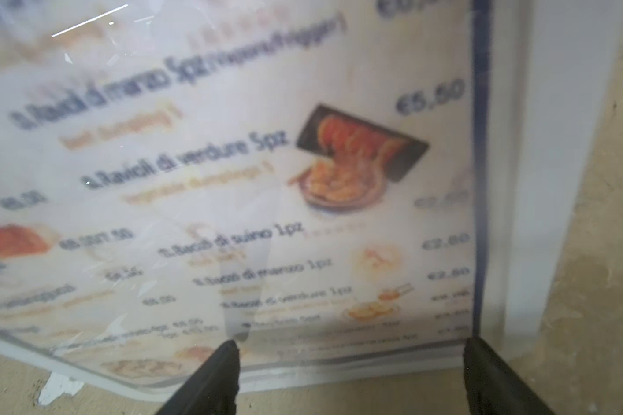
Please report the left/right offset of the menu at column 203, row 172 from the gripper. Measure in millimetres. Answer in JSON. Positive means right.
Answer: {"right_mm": -29}
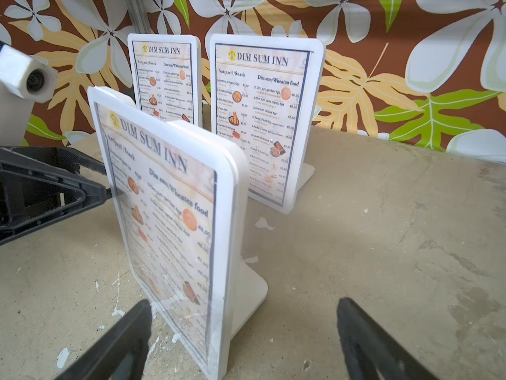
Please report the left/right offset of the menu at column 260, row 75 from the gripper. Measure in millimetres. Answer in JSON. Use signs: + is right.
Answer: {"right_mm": 19}
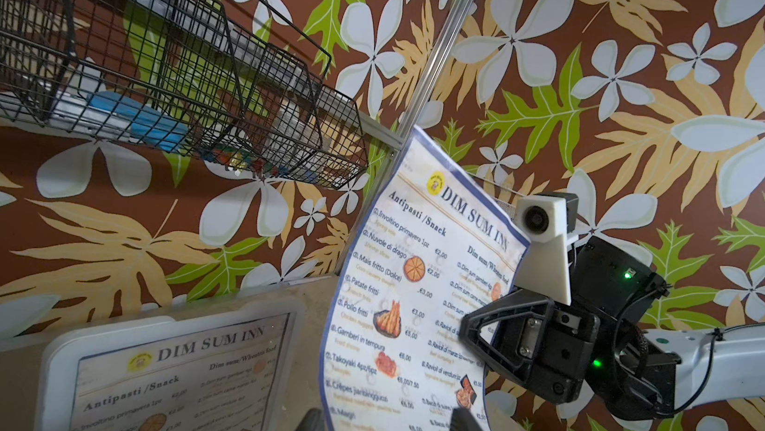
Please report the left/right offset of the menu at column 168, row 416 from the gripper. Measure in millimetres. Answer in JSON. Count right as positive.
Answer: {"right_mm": -153}
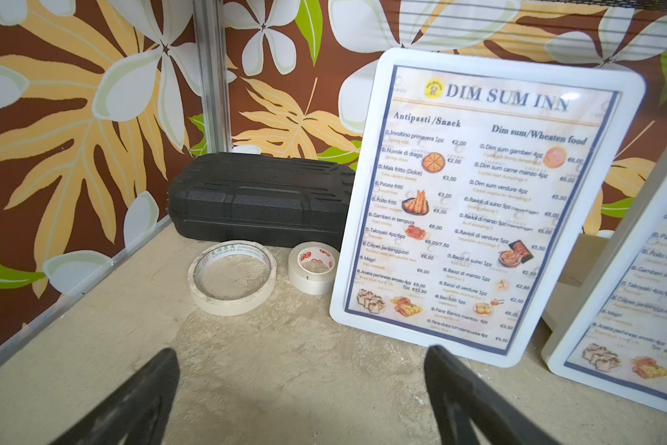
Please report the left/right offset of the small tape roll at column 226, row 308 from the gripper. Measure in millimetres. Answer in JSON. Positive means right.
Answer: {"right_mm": -73}
